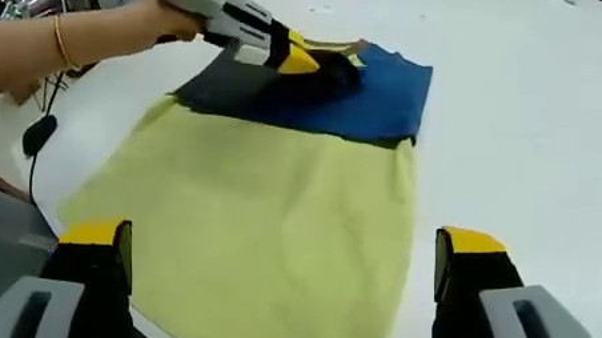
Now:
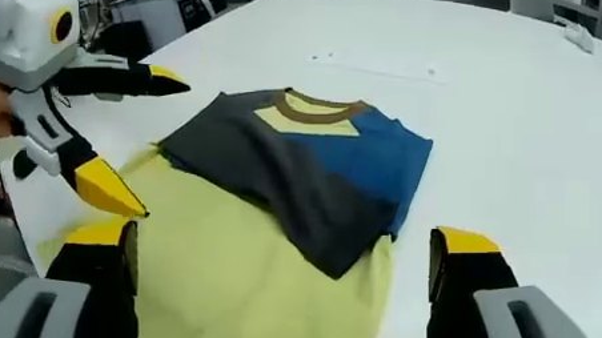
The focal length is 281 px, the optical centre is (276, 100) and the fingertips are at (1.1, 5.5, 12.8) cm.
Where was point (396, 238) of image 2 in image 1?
[415, 143]
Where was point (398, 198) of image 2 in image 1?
[410, 112]
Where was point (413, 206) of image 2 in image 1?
[424, 120]
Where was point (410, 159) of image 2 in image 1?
[414, 82]
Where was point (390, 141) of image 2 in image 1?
[394, 69]
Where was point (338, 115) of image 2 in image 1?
[343, 52]
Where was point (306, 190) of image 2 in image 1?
[325, 112]
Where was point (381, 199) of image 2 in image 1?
[394, 114]
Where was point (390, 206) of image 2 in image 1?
[404, 119]
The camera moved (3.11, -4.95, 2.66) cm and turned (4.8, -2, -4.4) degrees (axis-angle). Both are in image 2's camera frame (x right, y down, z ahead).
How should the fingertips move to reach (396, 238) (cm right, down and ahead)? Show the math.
In image 1: (415, 143)
Lens distortion: too large to triangulate
Depth by eye: about 20.7 cm
Right of the camera: about 10.4 cm
Down from the camera: about 12.1 cm
Offset = (right, down, depth) - fingertips = (10.4, 12.1, 20.7) - (1.1, 5.5, 12.8) = (9.3, 6.6, 7.9) cm
Between the fingers? no
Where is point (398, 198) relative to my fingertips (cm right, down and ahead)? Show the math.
In image 1: (410, 112)
Lens distortion: too large to triangulate
Depth by eye: about 24.2 cm
Right of the camera: about 11.8 cm
Down from the camera: about 9.6 cm
Offset = (right, down, depth) - fingertips = (11.8, 9.6, 24.2) - (1.1, 5.5, 12.8) = (10.7, 4.1, 11.4) cm
Between the fingers? no
